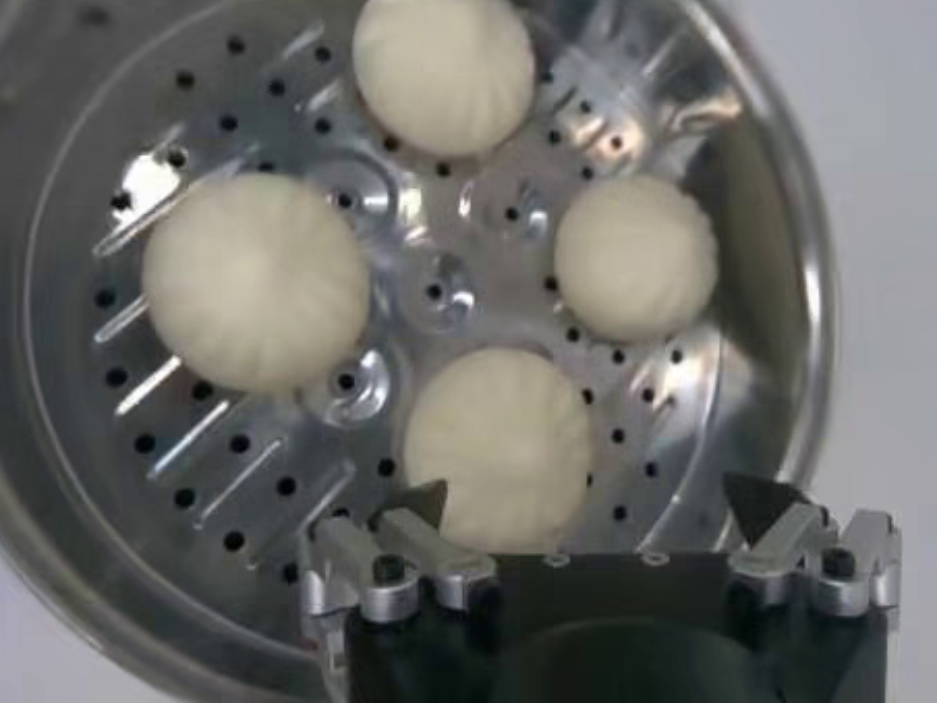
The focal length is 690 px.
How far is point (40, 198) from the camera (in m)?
0.230
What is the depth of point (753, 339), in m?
0.300
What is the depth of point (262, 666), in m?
0.213
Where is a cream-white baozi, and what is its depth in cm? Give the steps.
Pixel: (440, 44)
Edges: (382, 123), (505, 0)
Size in the image = √((505 - 382)² + (123 - 0)²) = 174 px
Actual size ≈ 7.1 cm
Depth = focal length × actual size / size in the image = 690 × 7.1 / 174 = 28.2 cm
